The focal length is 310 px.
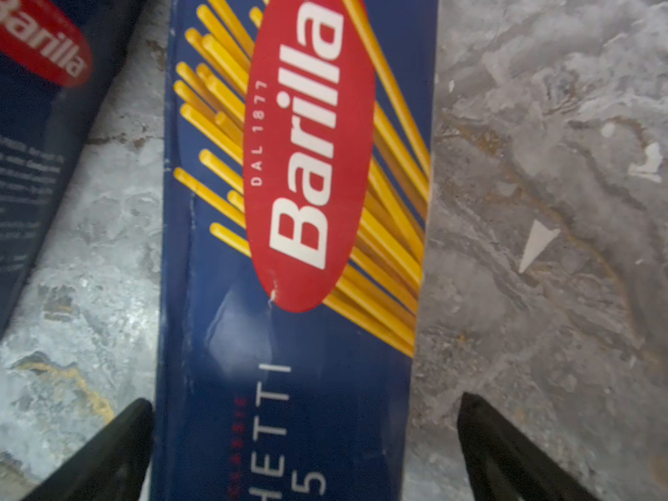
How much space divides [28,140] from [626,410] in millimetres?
215

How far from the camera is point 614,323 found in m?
0.12

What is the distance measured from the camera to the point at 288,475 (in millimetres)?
73

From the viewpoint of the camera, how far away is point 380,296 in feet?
0.25

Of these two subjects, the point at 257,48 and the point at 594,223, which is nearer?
the point at 257,48

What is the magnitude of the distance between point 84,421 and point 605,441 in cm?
19.0

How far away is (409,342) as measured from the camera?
0.256 ft

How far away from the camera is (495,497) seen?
0.09 m

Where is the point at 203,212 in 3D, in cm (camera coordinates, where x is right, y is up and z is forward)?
(-3.1, 0.8, 7.1)

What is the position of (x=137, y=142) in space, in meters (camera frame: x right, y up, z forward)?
(-0.072, 0.037, 0.106)

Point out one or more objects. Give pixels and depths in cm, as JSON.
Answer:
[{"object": "narrow box", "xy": [302, 180], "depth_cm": 7.3}]

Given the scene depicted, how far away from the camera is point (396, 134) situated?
0.08 meters

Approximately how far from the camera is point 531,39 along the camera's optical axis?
0.12 meters

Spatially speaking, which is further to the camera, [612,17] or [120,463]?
[612,17]

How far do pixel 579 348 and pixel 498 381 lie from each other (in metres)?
0.03

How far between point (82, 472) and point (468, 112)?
5.86 inches

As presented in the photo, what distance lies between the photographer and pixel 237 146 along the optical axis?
0.07 metres
